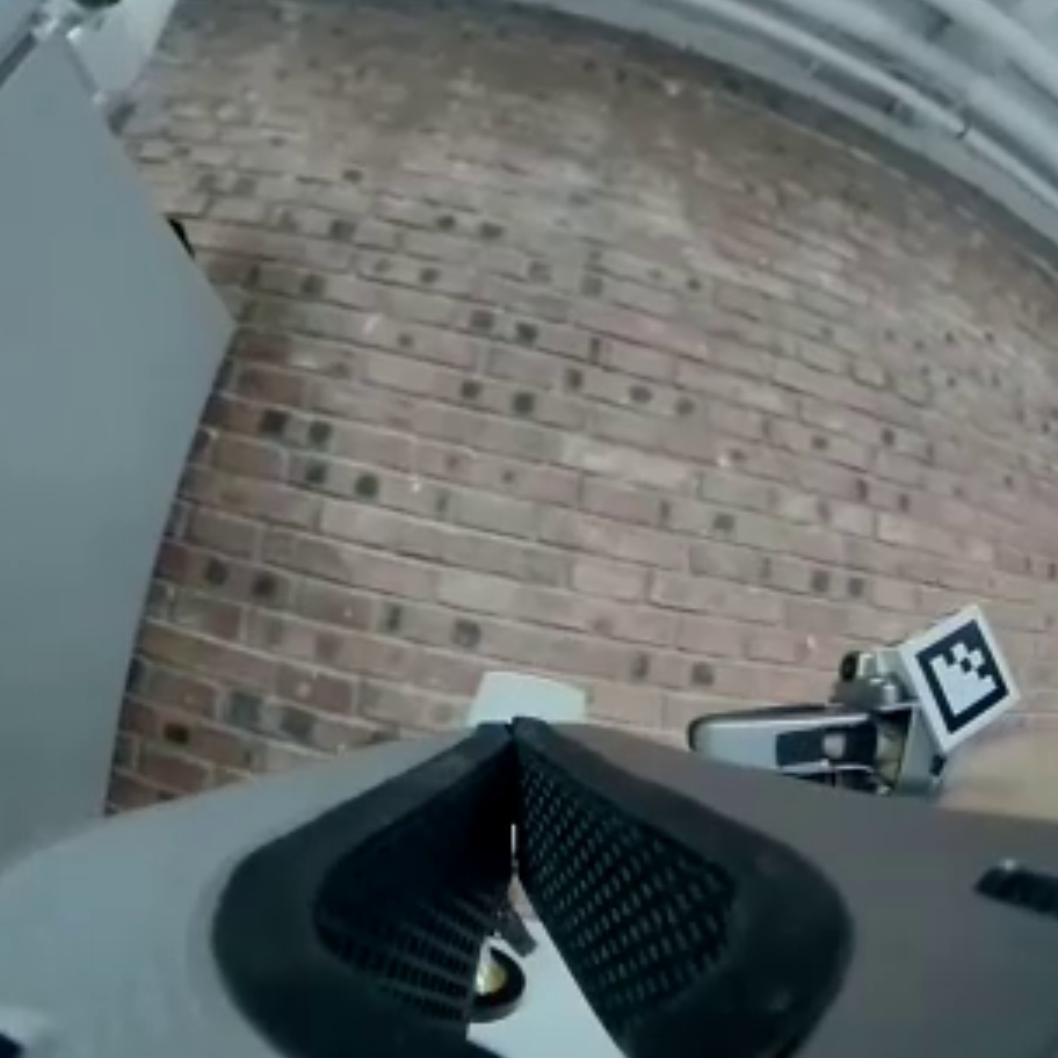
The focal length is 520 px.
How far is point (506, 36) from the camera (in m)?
1.00
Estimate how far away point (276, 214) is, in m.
0.84
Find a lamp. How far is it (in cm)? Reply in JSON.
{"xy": [520, 701], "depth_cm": 51.3}
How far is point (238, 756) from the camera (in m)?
0.65
